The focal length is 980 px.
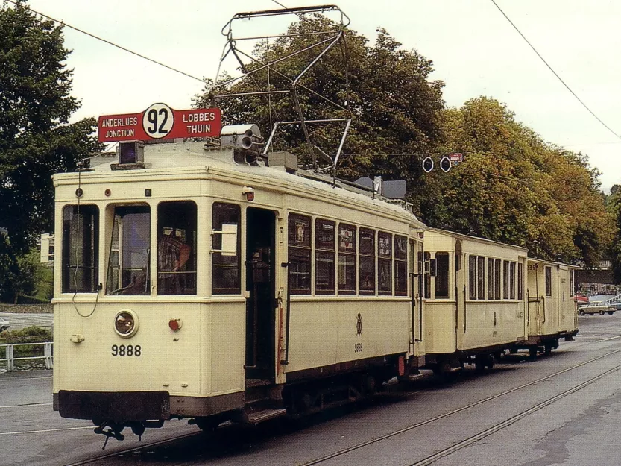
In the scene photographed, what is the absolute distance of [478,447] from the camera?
434 inches

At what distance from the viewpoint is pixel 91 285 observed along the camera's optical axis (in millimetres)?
10344

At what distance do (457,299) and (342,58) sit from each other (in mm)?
16042

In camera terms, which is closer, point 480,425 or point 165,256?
point 165,256

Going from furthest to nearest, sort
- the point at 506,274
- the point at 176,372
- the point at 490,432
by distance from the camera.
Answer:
1. the point at 506,274
2. the point at 490,432
3. the point at 176,372

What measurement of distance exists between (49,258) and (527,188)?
44.6 m

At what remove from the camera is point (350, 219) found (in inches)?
531

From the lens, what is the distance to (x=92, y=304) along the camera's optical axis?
10242mm

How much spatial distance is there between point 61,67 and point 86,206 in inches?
746

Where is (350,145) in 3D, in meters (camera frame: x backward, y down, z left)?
(-31.95, -2.86, -1.31)

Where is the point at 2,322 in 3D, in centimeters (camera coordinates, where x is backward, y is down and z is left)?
(-5706, 519, 1787)

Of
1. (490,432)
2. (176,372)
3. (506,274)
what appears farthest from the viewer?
(506,274)

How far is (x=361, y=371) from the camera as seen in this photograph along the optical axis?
15.0 meters

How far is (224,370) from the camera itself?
33.2ft

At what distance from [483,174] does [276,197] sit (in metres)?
37.4

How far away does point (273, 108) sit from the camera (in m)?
31.0

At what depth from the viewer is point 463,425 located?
1299 cm

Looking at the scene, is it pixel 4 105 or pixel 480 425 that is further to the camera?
pixel 4 105

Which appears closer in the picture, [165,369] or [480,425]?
[165,369]

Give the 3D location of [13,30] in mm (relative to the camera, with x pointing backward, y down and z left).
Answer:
(-27122, -5596, 8187)

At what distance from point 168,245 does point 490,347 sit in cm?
1359

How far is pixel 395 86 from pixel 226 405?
25580 millimetres

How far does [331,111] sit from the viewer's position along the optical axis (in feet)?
107
